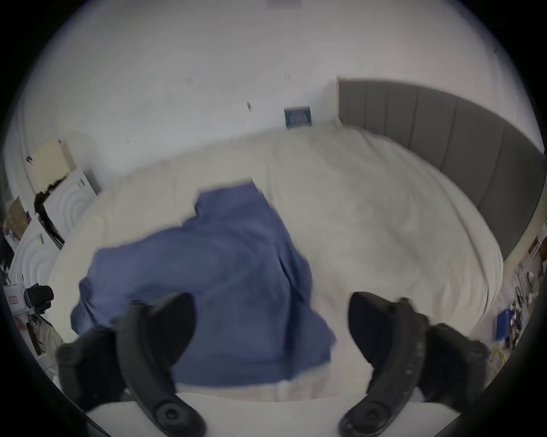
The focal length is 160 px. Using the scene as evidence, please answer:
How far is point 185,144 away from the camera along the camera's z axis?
0.945 m

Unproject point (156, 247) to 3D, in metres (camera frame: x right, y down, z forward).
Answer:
(-0.276, 0.068, 0.314)

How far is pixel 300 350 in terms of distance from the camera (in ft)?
0.531

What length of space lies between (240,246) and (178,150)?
1.059 meters

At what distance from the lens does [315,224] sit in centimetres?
31.5

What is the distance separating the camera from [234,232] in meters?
0.316

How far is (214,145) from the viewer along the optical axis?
87.5cm

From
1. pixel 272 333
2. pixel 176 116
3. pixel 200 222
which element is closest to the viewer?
pixel 272 333

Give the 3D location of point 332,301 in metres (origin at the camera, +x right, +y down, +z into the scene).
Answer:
(0.086, 0.122, 0.208)

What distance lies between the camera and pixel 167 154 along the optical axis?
0.955 meters

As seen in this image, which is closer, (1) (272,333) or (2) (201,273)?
(1) (272,333)

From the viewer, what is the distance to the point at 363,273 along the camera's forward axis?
0.229m

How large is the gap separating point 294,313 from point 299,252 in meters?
0.106

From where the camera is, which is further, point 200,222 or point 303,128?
point 303,128

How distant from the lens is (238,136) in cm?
98.2

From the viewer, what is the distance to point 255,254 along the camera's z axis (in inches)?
10.80

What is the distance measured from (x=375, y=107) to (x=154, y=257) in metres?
0.950

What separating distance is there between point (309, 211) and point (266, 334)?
250 millimetres

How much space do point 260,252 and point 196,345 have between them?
0.190 metres

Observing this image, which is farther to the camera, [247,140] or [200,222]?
[247,140]

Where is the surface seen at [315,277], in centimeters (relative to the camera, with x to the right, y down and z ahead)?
(6.7, 9.3, 24.1)

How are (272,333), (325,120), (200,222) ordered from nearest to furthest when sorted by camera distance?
(272,333)
(200,222)
(325,120)

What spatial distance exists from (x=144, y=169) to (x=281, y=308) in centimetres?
120.3
